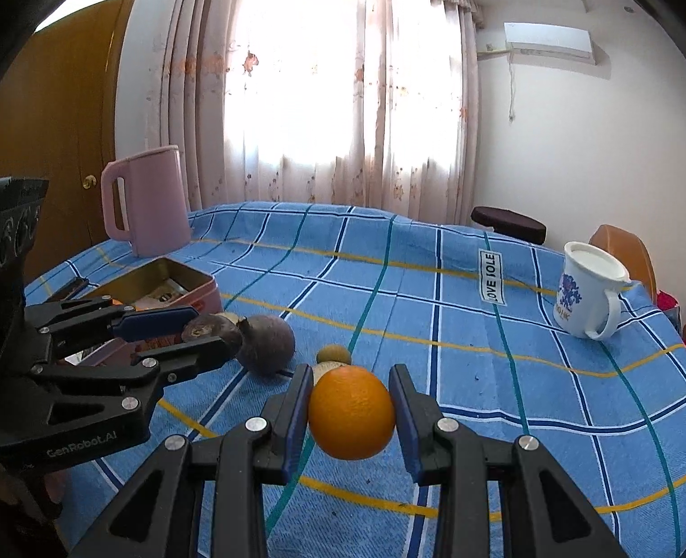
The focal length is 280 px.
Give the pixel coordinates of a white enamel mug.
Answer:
[587, 290]

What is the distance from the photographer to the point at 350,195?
1469mm

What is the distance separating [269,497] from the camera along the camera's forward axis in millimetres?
116

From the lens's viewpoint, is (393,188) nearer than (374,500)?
No

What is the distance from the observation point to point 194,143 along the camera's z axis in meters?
0.904

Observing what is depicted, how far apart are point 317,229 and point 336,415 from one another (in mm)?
392

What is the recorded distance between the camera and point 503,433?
5.83 inches

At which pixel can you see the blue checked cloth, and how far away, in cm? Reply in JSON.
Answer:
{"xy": [481, 396], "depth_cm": 18.2}

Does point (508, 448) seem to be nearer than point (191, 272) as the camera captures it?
Yes

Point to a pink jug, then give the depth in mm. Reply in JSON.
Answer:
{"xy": [148, 202], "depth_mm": 425}

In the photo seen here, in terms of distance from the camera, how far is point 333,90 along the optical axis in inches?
45.99

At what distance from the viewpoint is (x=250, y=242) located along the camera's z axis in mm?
472

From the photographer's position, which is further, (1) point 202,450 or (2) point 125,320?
(2) point 125,320

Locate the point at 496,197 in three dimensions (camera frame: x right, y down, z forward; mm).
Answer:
(1361, -749, 2124)

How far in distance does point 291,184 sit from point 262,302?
1.120 m

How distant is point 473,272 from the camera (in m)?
0.357

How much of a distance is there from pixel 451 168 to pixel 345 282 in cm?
200.1

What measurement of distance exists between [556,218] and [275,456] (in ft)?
8.229

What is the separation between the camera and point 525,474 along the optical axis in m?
0.045

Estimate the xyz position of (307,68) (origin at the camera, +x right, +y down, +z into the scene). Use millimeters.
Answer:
(-177, -1023, 1045)
